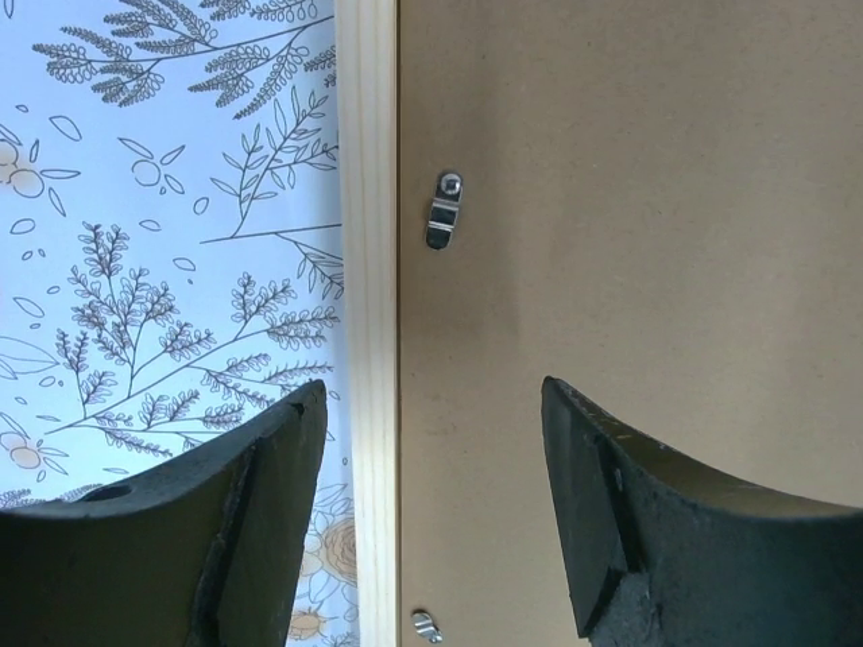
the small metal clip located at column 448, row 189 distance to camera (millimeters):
155
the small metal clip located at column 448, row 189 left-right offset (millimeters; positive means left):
-5
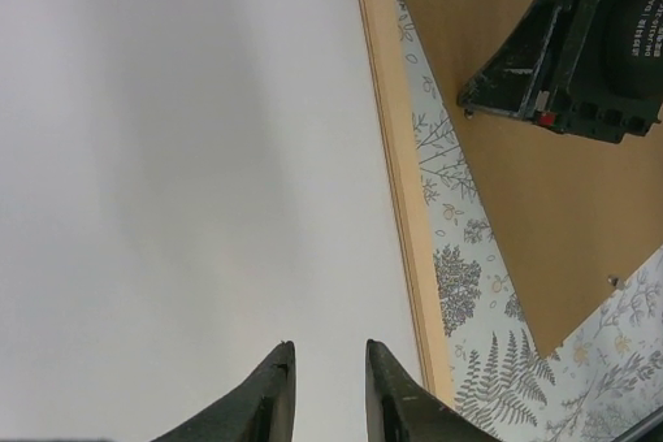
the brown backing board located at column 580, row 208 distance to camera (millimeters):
406
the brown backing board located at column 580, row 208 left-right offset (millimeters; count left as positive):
-199
